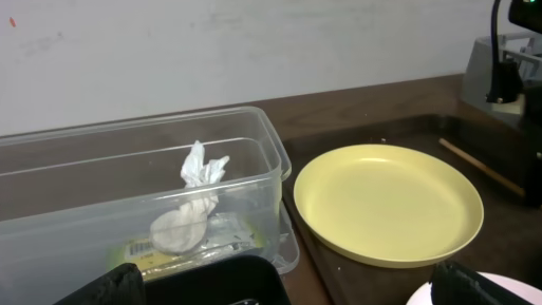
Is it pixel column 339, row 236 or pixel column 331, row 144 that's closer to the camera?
pixel column 339, row 236
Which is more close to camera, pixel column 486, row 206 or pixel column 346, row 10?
pixel column 486, row 206
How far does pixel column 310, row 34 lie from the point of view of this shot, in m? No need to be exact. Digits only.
0.58
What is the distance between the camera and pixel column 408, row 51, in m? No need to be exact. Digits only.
0.63
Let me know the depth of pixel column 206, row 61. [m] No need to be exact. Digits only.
0.57
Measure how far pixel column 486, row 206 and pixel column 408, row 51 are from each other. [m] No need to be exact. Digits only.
0.38
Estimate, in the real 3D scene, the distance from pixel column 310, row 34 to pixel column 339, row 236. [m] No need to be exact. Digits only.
0.38
